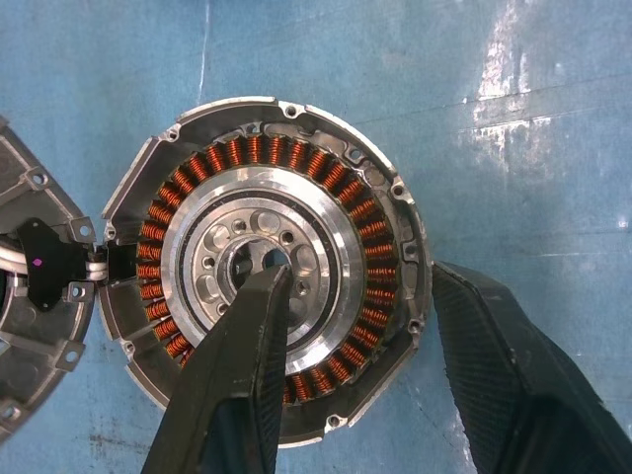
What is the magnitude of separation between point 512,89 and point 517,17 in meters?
0.02

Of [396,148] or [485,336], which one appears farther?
[396,148]

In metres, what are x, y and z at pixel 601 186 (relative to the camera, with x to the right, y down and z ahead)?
(0.074, -0.015, 0.101)

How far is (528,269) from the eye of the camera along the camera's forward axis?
109 mm

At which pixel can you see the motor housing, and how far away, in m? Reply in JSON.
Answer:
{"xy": [314, 207], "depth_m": 0.110}

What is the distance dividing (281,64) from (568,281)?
0.11m

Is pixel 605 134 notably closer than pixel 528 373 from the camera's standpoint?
No

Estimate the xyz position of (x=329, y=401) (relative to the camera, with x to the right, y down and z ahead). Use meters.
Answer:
(0.003, 0.047, 0.114)

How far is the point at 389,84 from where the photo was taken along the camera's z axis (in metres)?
0.12

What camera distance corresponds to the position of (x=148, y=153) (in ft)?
0.38

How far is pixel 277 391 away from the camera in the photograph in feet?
0.25

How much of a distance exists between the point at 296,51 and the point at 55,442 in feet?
0.74

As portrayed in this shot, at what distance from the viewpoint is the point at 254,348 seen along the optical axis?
0.07 meters

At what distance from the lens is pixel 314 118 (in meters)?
0.11

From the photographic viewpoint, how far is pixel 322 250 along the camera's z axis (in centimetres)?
11.0

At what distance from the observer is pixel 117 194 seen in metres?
0.12

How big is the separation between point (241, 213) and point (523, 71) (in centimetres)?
8.9
